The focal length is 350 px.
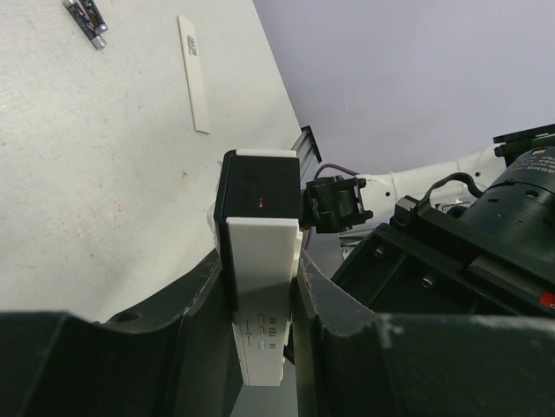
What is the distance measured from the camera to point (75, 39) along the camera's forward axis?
297 millimetres

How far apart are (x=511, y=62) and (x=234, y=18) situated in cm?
51.1

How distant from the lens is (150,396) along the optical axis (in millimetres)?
57

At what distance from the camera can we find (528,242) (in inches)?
6.74

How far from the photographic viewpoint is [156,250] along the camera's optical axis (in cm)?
33.6

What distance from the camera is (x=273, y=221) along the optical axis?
0.287 ft

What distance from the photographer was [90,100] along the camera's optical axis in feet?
0.98

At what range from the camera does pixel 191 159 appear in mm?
411

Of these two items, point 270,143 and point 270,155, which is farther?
point 270,143

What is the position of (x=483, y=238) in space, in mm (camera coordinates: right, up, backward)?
(97, -14, -163)

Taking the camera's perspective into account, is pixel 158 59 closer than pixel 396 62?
Yes

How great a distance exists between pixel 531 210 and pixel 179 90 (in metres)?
0.37

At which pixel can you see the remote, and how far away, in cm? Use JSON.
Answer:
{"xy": [258, 252], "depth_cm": 9.6}

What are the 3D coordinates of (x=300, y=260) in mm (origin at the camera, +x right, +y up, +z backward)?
(8, -18, -118)

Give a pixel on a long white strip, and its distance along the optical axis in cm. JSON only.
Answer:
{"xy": [194, 73], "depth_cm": 44.3}

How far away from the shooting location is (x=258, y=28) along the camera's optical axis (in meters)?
0.66

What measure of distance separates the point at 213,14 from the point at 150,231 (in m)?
0.36

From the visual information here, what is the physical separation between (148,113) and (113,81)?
0.04 metres

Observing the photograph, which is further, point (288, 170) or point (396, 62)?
point (396, 62)
